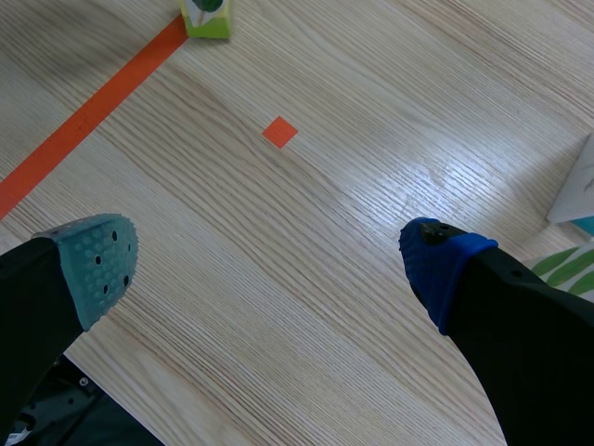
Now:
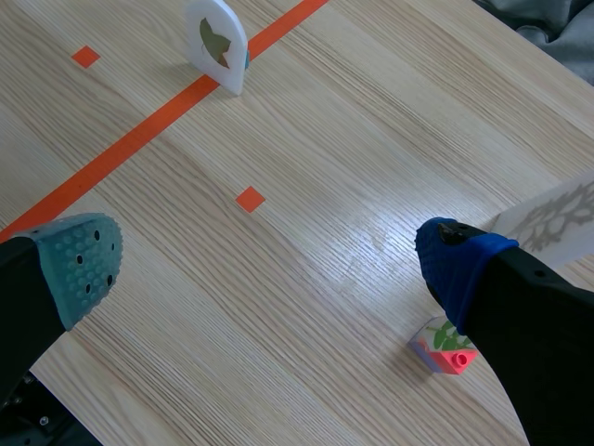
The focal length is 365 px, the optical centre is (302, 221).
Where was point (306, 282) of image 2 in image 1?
[353, 227]
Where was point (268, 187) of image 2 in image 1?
[300, 116]
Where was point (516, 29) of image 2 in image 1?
out of view
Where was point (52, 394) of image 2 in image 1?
[74, 363]
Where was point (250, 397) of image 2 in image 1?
[294, 362]
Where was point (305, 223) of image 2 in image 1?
[348, 157]
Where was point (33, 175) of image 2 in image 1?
[26, 118]
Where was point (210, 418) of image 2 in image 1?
[250, 387]
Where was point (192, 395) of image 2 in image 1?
[228, 361]
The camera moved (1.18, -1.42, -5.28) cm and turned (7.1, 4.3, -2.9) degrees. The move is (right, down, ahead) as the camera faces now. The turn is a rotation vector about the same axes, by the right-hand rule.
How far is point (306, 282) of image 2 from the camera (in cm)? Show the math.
In image 1: (353, 227)
Lens distortion: small
With the camera's turn undone = (353, 227) rotated by (-7.1, -4.3, 2.9) degrees = (324, 274)
Shift in x = 324 - 306 = 18 px
Pixels from centre = 324 - 302 = 22 px
Depth = (focal length * move right - pixels from centre * move ahead) / shift = (365 * 1.18 - 22 * (-5.28)) / 18 = (430.7 - (-116.16)) / 18 = 546.86 / 18 = 30.4 cm
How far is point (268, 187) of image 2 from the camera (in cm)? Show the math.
In image 1: (300, 116)
Lens distortion: small
With the camera's turn undone = (300, 116) rotated by (-7.1, -4.3, 2.9) degrees = (277, 163)
Shift in y = 163 - 187 = -24 px
Pixels from centre = 163 - 221 = -58 px
Depth = (focal length * move down - pixels from centre * move ahead) / shift = (365 * (-1.42) - (-58) * (-5.28)) / (-24) = (-518.3 - 306.24) / (-24) = -824.54 / (-24) = 34.4 cm
